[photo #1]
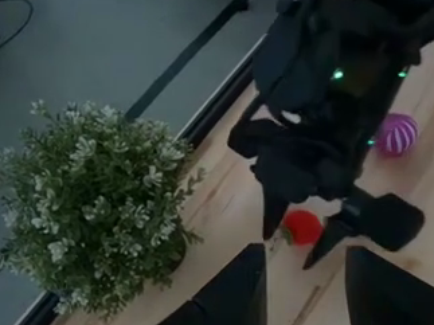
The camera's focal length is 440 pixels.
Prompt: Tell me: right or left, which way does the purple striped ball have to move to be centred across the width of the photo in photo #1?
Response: Left

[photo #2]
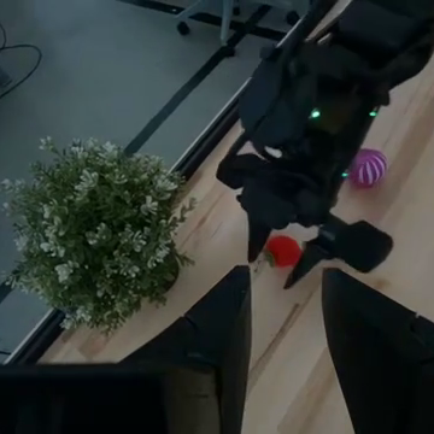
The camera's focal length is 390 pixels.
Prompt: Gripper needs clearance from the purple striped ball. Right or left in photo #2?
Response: Left

